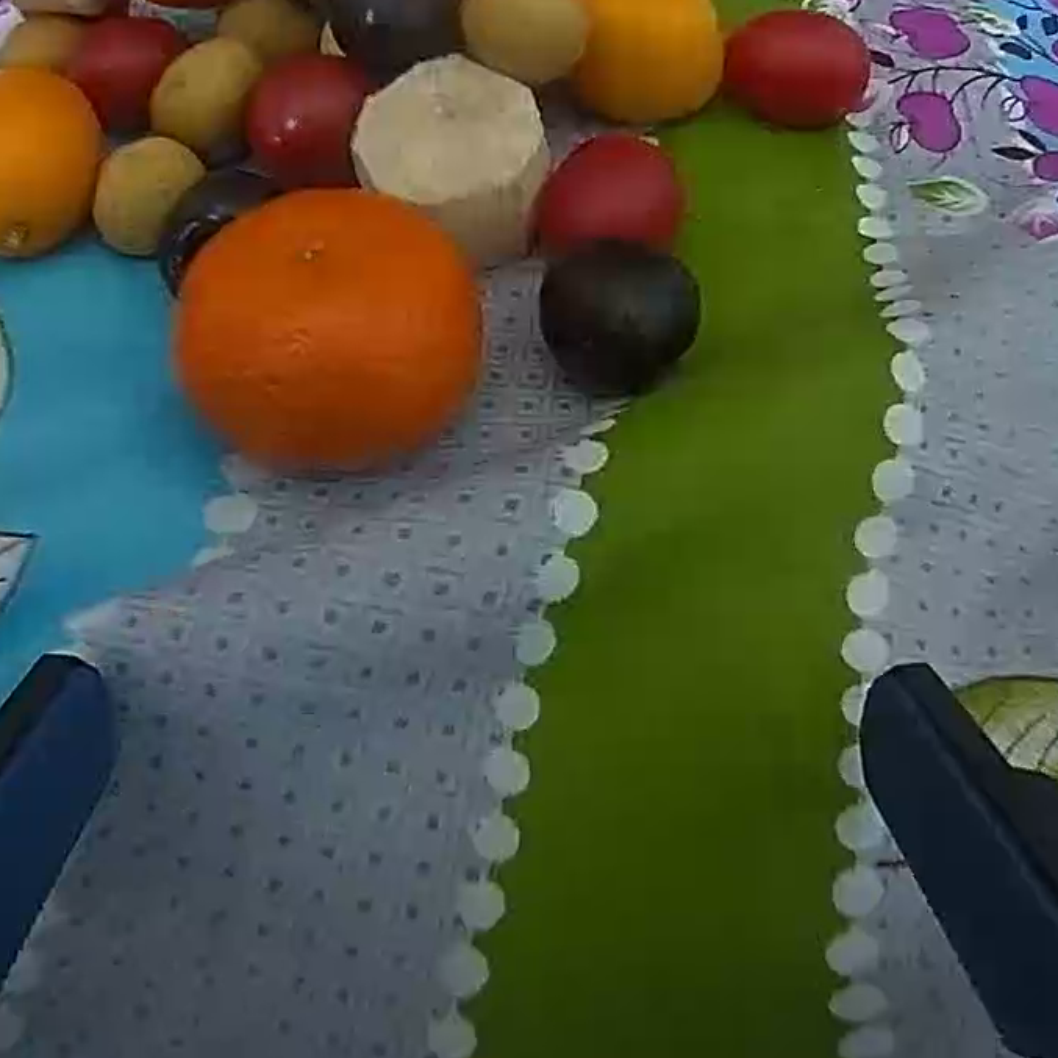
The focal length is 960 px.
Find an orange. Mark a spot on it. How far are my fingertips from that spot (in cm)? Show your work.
Where the fingertips would meet: at (500, 663), depth ≈ 12.9 cm
Orange: at (325, 318), depth ≈ 13.1 cm
Ahead = object depth - fingertip depth = 13.1 - 12.9 = 0.2 cm
Right of the fingertips ≈ -2.4 cm
Down from the fingertips ≈ -4.8 cm
Straight-line distance = sqrt(ahead^2 + right^2 + down^2) = sqrt(0.2^2 + (-2.4)^2 + (-4.8)^2) = 5.4 cm
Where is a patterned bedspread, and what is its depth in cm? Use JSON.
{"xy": [491, 1002], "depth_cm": 10.1}
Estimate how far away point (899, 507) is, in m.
0.140
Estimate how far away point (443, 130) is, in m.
0.163
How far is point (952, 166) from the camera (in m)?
0.193
